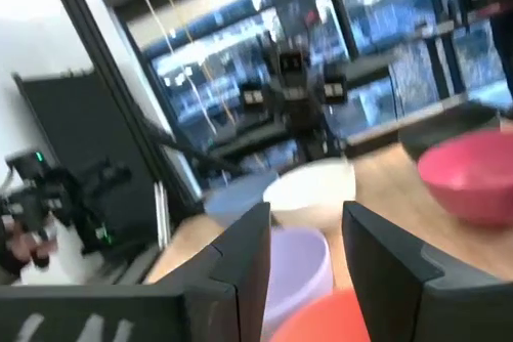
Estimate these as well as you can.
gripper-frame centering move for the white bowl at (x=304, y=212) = 2.4 centimeters right and 17.7 centimeters down.
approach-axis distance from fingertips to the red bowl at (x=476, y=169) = 33.2 centimeters.
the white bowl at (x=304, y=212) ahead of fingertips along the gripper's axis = 31.3 centimeters.
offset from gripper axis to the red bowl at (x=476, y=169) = 26.5 centimeters right and 11.9 centimeters down.
